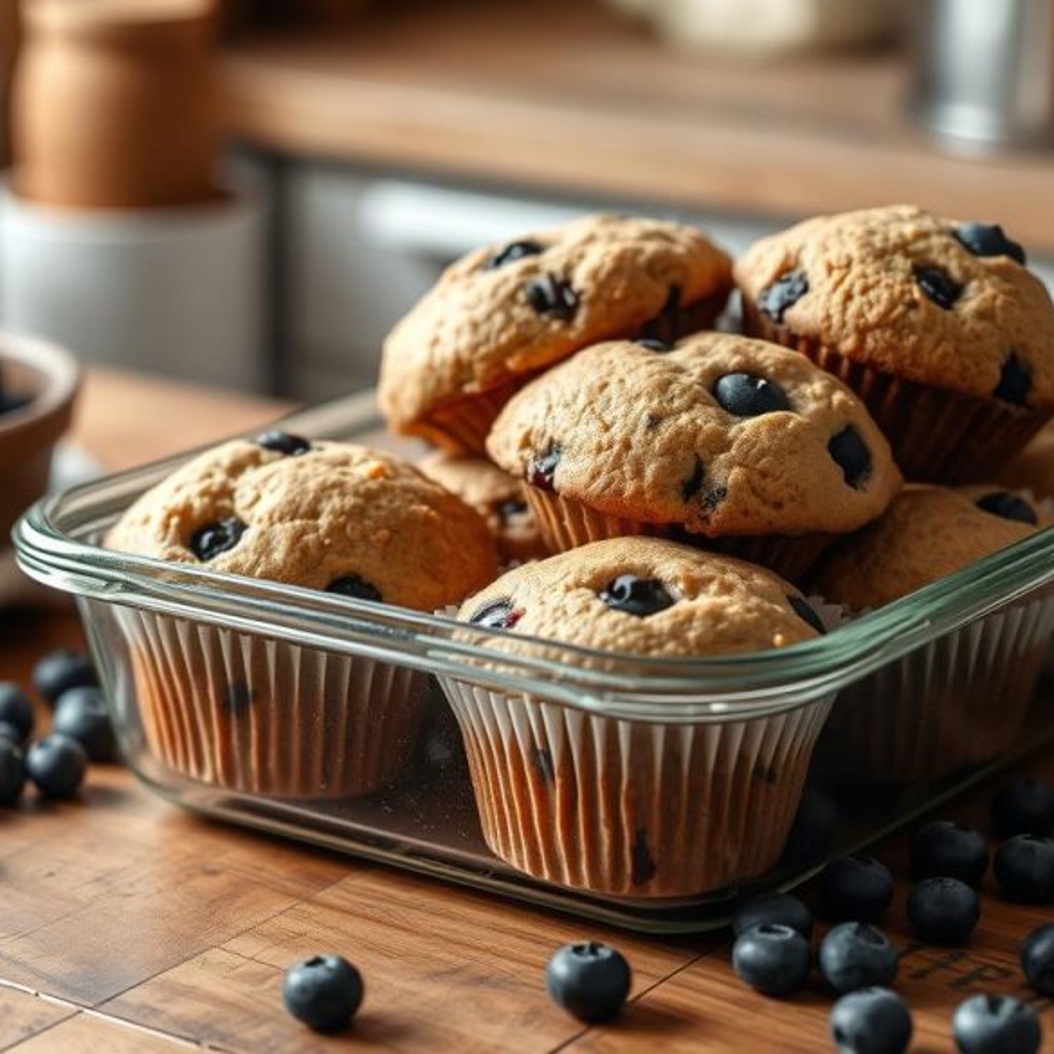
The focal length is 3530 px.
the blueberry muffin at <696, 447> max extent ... 0.082 m
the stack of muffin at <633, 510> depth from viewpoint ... 0.703 m
